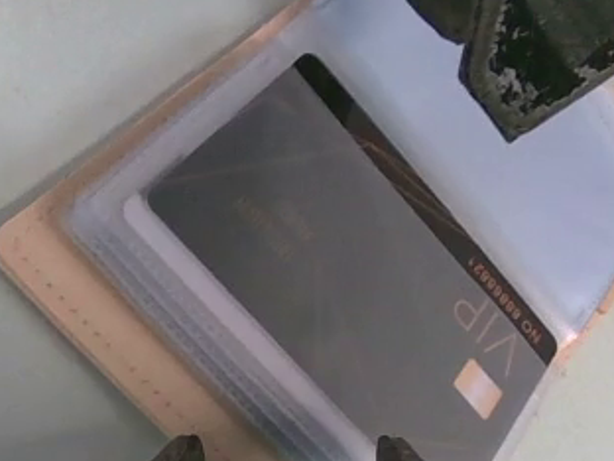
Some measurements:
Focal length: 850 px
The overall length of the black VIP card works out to 8.6 centimeters.
